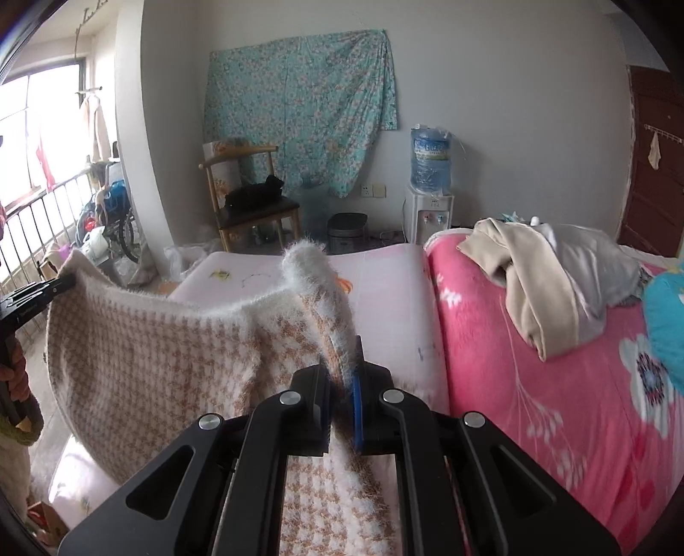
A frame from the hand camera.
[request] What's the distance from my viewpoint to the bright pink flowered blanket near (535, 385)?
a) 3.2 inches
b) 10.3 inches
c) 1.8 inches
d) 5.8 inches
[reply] b) 10.3 inches
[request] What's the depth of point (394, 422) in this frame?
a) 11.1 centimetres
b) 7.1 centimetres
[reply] b) 7.1 centimetres
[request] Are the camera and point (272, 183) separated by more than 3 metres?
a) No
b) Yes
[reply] a) No
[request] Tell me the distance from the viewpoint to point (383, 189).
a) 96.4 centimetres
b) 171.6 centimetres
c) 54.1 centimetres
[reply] b) 171.6 centimetres
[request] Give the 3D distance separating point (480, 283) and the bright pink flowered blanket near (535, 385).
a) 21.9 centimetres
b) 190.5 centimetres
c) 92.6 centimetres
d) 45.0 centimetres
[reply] a) 21.9 centimetres
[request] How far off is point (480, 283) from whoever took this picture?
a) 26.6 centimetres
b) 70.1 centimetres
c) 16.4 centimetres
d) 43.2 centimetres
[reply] d) 43.2 centimetres
